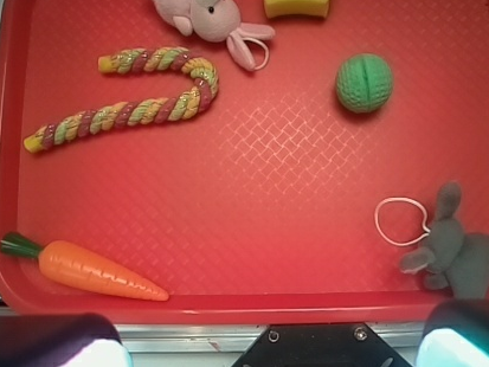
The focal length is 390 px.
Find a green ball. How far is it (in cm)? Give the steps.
Position in the image: (364, 83)
Edges: (364, 53), (364, 113)
Size in pixels = 113 - 53 = 60 px
Actual size ≈ 4.2 cm
Distance from the camera = focal length · actual size / size in pixels = 390 · 4.2 / 60 = 27.3 cm
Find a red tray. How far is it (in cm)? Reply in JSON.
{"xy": [257, 252], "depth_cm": 29.4}
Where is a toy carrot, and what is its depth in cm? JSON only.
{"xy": [90, 270], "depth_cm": 28.1}
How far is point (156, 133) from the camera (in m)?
0.306
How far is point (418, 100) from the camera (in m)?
0.301
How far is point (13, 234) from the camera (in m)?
0.291
